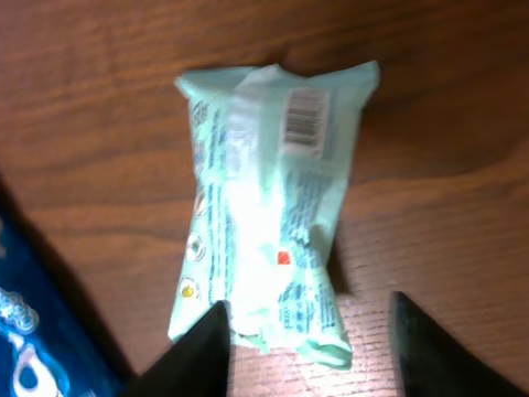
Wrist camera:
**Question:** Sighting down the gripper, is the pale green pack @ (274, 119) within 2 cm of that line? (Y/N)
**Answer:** N.

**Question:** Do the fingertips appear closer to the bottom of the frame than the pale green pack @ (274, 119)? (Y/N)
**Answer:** Y.

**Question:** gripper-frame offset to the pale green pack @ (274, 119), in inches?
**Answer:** Using the gripper's own axes, the move from the fingertips to the pale green pack @ (274, 119) is 0.4 in left, 1.6 in up and 2.5 in forward.

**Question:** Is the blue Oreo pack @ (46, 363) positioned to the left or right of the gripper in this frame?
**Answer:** Relative to my fingers, the blue Oreo pack @ (46, 363) is on my left.

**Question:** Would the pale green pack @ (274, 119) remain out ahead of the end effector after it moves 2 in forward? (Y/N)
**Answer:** Y.

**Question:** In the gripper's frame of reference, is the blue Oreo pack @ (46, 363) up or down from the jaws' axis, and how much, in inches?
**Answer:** The up/down offset of the blue Oreo pack @ (46, 363) from the tool axis, in the gripper's own frame, is 2.7 in down.

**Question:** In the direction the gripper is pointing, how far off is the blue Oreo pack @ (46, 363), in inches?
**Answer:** The axial distance from the jaws to the blue Oreo pack @ (46, 363) is 1.8 in.

